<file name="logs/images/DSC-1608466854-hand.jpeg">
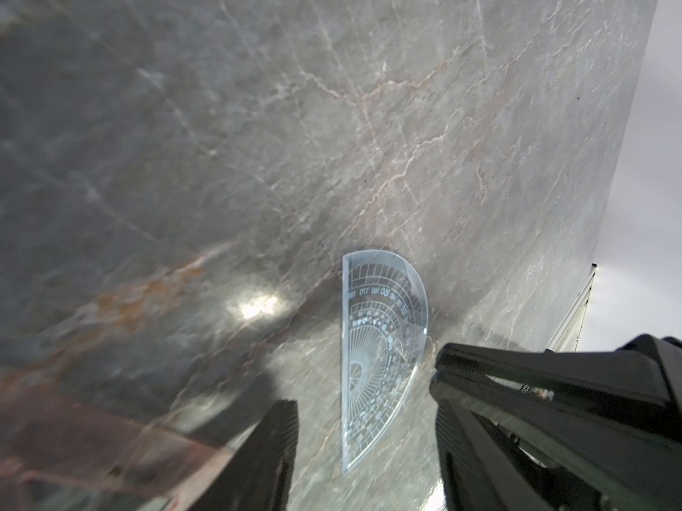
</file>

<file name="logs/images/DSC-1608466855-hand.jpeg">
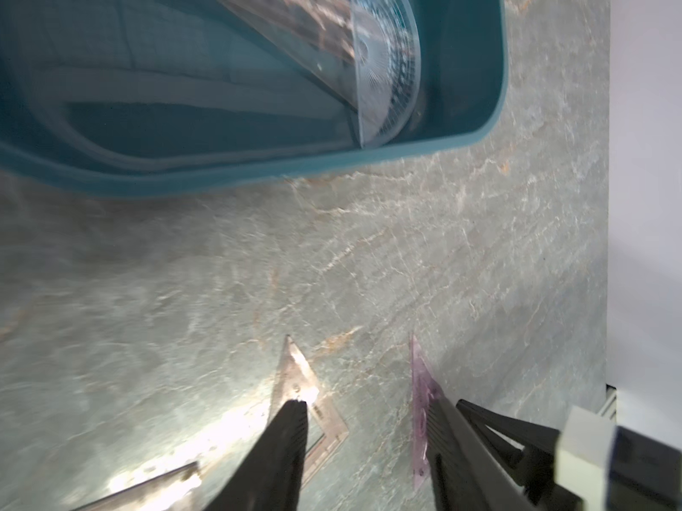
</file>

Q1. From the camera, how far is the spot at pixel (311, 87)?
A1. 175 millimetres

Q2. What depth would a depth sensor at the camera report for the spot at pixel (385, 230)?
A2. 213 millimetres

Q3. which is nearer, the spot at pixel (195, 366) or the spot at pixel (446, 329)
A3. the spot at pixel (195, 366)

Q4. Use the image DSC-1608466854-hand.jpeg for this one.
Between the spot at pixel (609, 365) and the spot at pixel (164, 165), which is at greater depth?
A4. the spot at pixel (609, 365)

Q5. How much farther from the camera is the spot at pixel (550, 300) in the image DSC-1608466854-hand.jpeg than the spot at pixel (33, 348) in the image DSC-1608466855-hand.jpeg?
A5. 188 millimetres

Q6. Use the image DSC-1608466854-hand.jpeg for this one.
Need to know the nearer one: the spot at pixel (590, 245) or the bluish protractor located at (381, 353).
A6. the bluish protractor located at (381, 353)

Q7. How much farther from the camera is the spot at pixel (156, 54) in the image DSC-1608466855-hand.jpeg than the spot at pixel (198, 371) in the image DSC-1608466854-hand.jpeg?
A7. 55 millimetres

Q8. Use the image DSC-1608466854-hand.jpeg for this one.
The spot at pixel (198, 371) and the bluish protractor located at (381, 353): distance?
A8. 78 millimetres

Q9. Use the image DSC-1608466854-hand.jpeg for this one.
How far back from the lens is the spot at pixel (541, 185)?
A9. 207 millimetres

